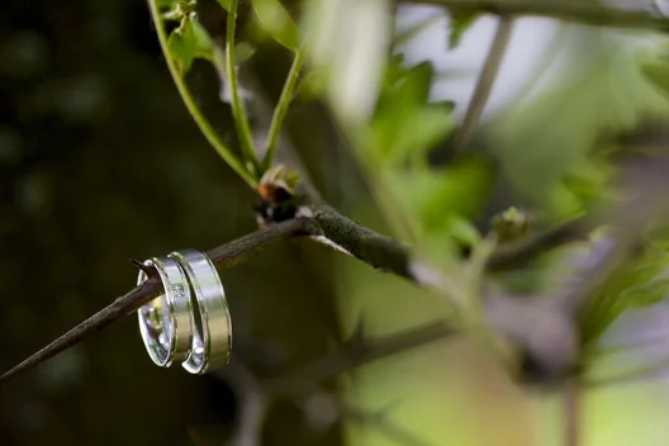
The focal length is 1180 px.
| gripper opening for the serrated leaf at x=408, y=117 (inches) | 0.8 |
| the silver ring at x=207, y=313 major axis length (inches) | 0.8 |
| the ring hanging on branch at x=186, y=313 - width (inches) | 0.8 |
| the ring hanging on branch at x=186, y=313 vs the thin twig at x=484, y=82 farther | thin twig |
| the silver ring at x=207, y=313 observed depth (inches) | 7.8 |
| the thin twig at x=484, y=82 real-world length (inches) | 1.3 |
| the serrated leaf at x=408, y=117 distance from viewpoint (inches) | 9.2 |
